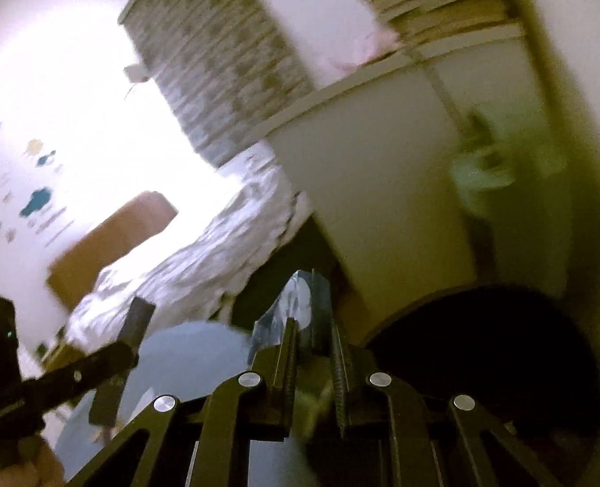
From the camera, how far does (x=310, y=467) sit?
0.145m

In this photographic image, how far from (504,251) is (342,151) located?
352 mm

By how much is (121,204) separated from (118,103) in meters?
1.067

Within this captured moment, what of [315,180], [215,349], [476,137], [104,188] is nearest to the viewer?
[215,349]

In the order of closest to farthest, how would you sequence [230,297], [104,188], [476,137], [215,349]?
[215,349] < [476,137] < [230,297] < [104,188]

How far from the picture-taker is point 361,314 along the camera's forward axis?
3.248 ft

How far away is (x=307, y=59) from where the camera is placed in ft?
4.738

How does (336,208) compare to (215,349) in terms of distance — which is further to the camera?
(336,208)

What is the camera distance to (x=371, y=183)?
0.533 meters

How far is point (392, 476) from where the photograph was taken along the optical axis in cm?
4.4

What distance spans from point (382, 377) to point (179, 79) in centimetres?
248.5

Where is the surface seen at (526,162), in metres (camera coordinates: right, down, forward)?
(0.240, -0.093, 0.209)

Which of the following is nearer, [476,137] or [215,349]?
[215,349]

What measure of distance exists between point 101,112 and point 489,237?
3355 millimetres

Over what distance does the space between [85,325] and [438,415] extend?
6.955 feet

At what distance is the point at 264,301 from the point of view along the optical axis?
81.6cm

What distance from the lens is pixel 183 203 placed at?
272.9 centimetres

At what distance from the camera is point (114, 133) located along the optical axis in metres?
2.408

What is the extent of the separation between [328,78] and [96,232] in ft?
7.669

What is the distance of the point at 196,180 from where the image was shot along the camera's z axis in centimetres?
244.2

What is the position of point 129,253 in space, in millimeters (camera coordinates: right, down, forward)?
(-1600, 66, 2198)

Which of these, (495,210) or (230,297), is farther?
(230,297)

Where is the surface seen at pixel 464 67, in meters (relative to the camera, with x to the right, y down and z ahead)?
(0.266, -0.300, 0.321)
